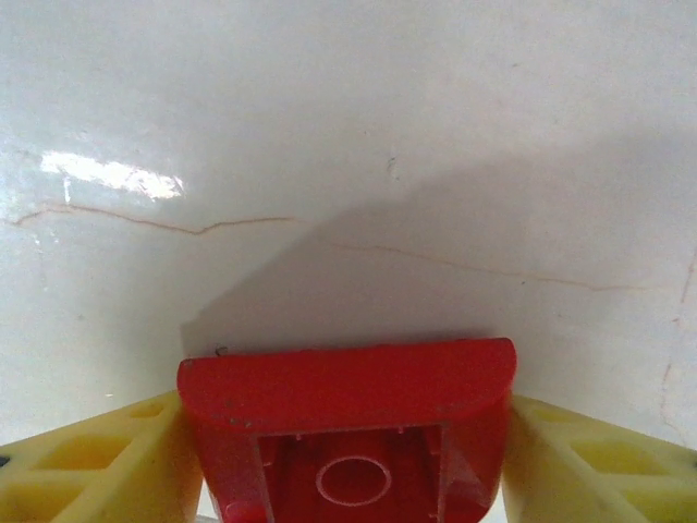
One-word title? Gripper
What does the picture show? A red hollow plastic piece sits between two yellow gripper fingers in front of a pale, shiny surface with thin brownish crack-like lines.
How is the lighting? It is fairly bright, with a glare spot at the upper left and a soft shadow across the surface.
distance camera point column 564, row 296 ~84 millimeters.
